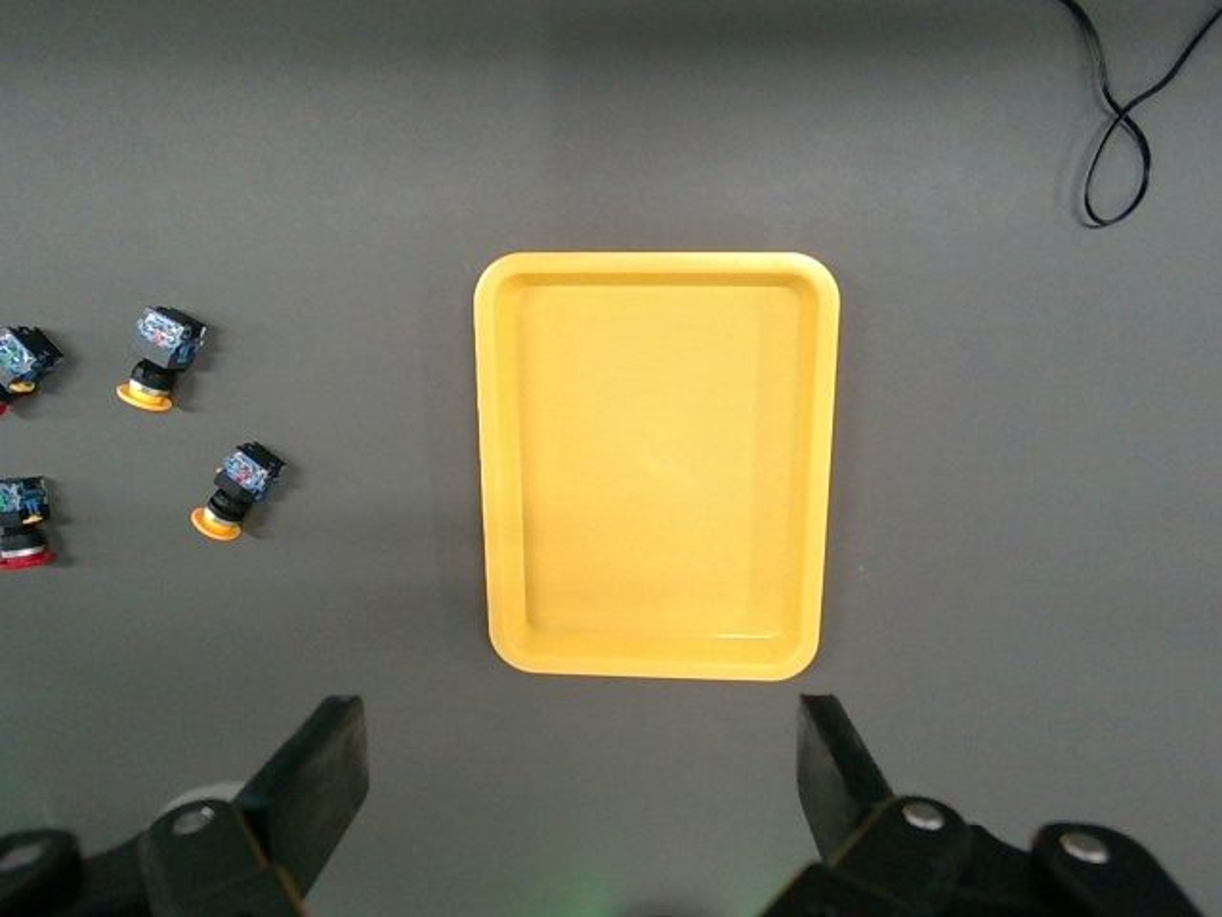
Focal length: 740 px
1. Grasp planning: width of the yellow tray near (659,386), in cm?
Approximately 26.6 centimetres
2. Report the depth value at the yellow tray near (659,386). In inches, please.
Approximately 22.7 inches
